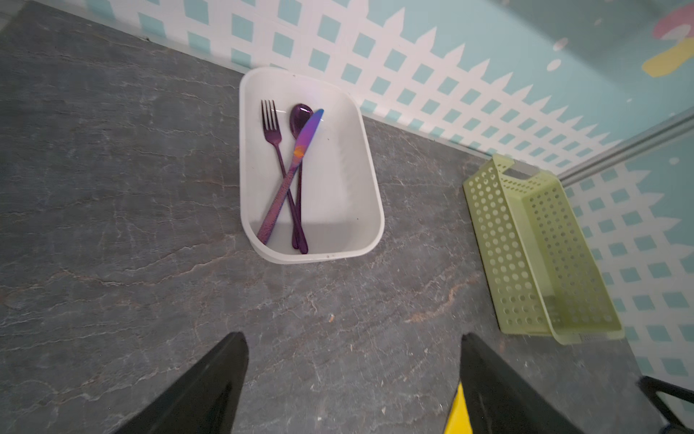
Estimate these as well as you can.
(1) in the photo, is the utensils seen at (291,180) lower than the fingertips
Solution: nope
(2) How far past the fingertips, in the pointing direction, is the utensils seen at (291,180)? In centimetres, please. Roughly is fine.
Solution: roughly 25 cm
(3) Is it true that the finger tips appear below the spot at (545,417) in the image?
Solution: nope
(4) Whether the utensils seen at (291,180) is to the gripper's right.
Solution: nope
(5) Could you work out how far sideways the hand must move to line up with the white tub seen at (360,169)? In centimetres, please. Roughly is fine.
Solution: 2 cm to the right
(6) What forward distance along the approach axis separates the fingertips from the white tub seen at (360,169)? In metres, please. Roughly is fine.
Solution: roughly 0.27 m
